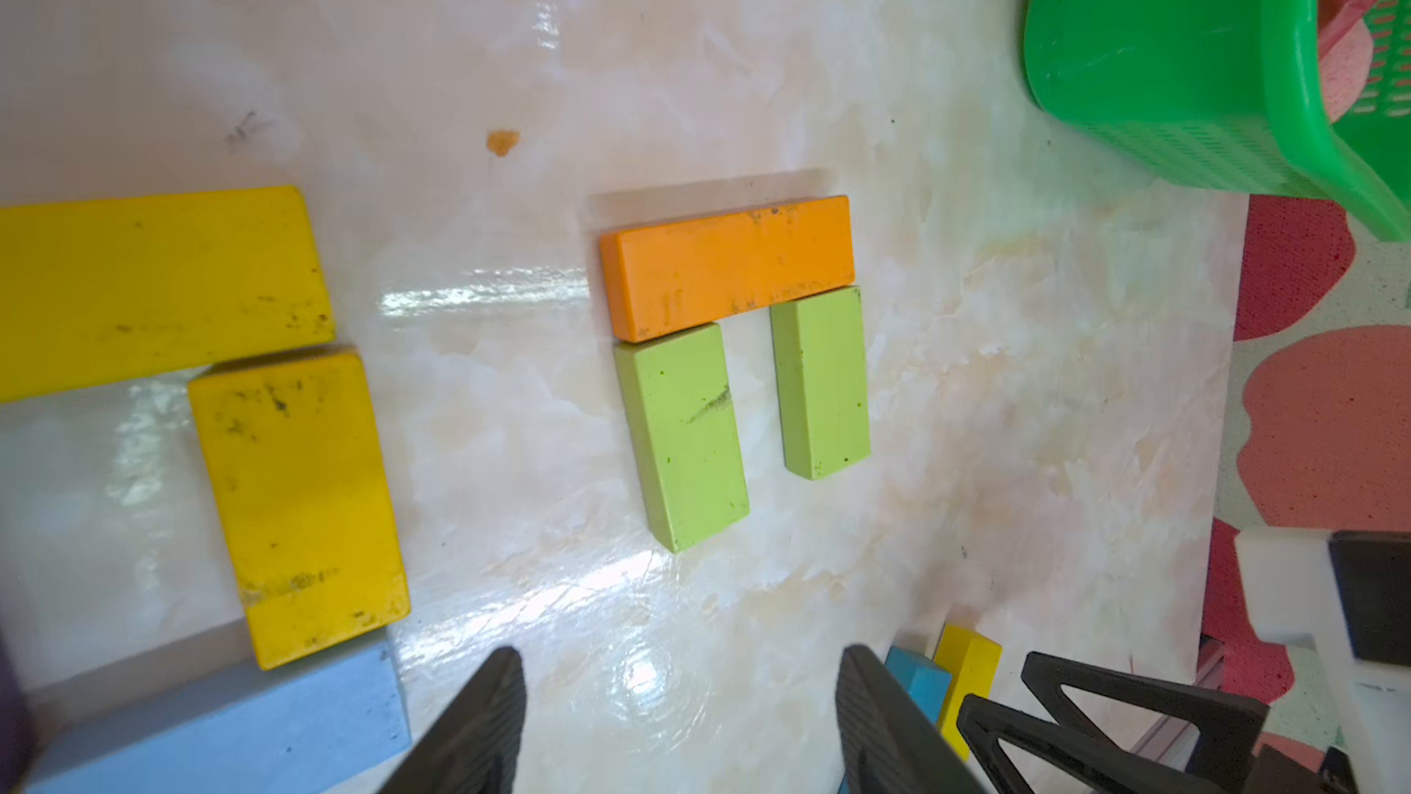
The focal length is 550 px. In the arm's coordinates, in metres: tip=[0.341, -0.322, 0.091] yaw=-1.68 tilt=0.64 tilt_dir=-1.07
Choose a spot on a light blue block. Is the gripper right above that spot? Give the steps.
Light blue block: at (149, 785)
Where the gripper would land: (550, 518)
Error right in the image ≈ -0.084 m
Error up in the image ≈ -0.028 m
Image right, in the arm's axes = (cos(yaw), sin(yaw)) = (cos(-1.68), sin(-1.68)) = (-0.109, -0.994)
Image up, in the arm's axes = (-sin(yaw), cos(yaw)) = (0.994, -0.109)
Move = error right × image right + error up × image up = -0.084 × (-0.109, -0.994) + (-0.028) × (0.994, -0.109) = (-0.019, 0.087) m
New position = tip + move = (0.341, -0.322) + (-0.019, 0.087) = (0.322, -0.235) m
Distance to move = √((-0.019)² + 0.087²) = 0.089 m
Lined up (within 0.02 m)? 0.089 ≥ 0.02, so no
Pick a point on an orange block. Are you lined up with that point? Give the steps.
Orange block: at (687, 273)
Where the gripper would land: (550, 518)
Error right in the image ≈ 0.037 m
Error up in the image ≈ 0.065 m
Image right, in the arm's axes = (cos(yaw), sin(yaw)) = (cos(-1.68), sin(-1.68)) = (-0.109, -0.994)
Image up, in the arm's axes = (-sin(yaw), cos(yaw)) = (0.994, -0.109)
Move = error right × image right + error up × image up = 0.037 × (-0.109, -0.994) + 0.065 × (0.994, -0.109) = (0.061, -0.044) m
New position = tip + move = (0.341, -0.322) + (0.061, -0.044) = (0.402, -0.366) m
Distance to move = √(0.061² + (-0.044)²) = 0.075 m
Lined up (within 0.02 m)? 0.075 ≥ 0.02, so no
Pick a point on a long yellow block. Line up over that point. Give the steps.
Long yellow block: at (56, 297)
Where the gripper would land: (550, 518)
Error right in the image ≈ -0.088 m
Error up in the image ≈ 0.061 m
Image right, in the arm's axes = (cos(yaw), sin(yaw)) = (cos(-1.68), sin(-1.68)) = (-0.109, -0.994)
Image up, in the arm's axes = (-sin(yaw), cos(yaw)) = (0.994, -0.109)
Move = error right × image right + error up × image up = -0.088 × (-0.109, -0.994) + 0.061 × (0.994, -0.109) = (0.070, 0.081) m
New position = tip + move = (0.341, -0.322) + (0.070, 0.081) = (0.411, -0.241) m
Distance to move = √(0.070² + 0.081²) = 0.107 m
Lined up already (within 0.02 m)? 0.107 ≥ 0.02, so no
